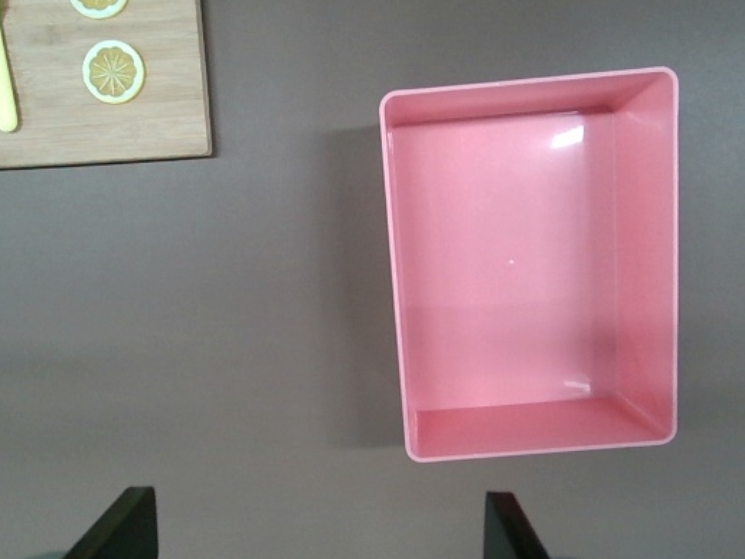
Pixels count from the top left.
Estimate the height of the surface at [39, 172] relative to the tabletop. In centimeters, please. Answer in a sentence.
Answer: The surface at [39, 172] is 0.0 centimetres above the tabletop.
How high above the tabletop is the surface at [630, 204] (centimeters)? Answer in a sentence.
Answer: Measured up from the tabletop, the surface at [630, 204] is at 2.8 centimetres.
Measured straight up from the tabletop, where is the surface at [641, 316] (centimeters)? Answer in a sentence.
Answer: Relative to the tabletop, the height of the surface at [641, 316] is 4.7 centimetres.
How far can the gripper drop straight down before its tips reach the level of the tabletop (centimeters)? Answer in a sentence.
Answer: To bring its tips level with the tabletop, the hand must descend 41.5 centimetres.
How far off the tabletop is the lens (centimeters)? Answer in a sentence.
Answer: The lens's height over the tabletop is 56.7 centimetres.
